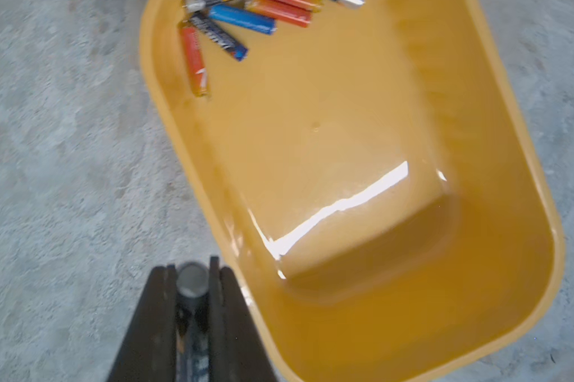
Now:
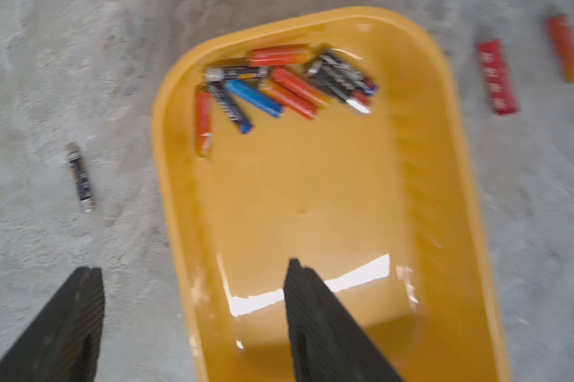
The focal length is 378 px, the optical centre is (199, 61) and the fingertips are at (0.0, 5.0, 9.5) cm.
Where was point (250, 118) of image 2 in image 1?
[243, 42]
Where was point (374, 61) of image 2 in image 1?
out of view
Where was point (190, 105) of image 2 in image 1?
[177, 45]
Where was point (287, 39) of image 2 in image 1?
out of view
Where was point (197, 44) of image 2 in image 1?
out of view
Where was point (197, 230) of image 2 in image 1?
[214, 173]
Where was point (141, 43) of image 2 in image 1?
out of view
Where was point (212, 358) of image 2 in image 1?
[260, 298]
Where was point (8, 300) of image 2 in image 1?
[31, 303]
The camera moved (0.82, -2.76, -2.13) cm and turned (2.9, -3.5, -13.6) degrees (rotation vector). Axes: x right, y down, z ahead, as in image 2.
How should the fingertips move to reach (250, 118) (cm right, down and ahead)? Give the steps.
Same point in image 1: (243, 42)
Lens distortion: small, but non-square pixels can throw off triangulation
Estimated depth ~ 26.4 cm
Right of the camera ~ 3.6 cm
Down from the camera ~ 3.7 cm
From the fingertips = (right, down, depth) - fingertips = (3.6, 3.7, 26.4) - (0.0, 5.0, 9.5) = (3.6, -1.3, 16.9) cm
Between the fingers? no
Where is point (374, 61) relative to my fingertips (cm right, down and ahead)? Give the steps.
Same point in image 1: out of view, so can't triangulate
Estimated depth ~ 25.4 cm
Right of the camera = (x - centre x) * depth / focal length = (374 - 199) * 25.4 / 378 = 11.8 cm
Down from the camera = (y - centre y) * depth / focal length = (61 - 61) * 25.4 / 378 = 0.0 cm
From the fingertips = (right, down, depth) - fingertips = (11.8, 0.0, 25.4) - (0.0, 5.0, 9.5) = (11.8, -5.0, 15.9) cm
Between the fingers? no
